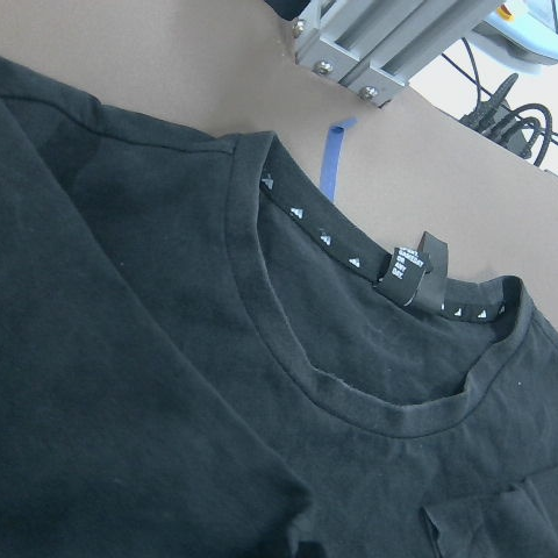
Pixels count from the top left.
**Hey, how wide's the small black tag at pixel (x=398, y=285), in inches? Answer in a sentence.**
The span of the small black tag at pixel (x=398, y=285) from edge to edge is 0.8 inches.

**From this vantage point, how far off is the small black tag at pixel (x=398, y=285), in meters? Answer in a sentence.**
The camera is separated from the small black tag at pixel (x=398, y=285) by 0.285 meters.

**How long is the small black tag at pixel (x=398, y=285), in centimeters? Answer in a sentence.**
The longest visible dimension of the small black tag at pixel (x=398, y=285) is 3.1 centimeters.

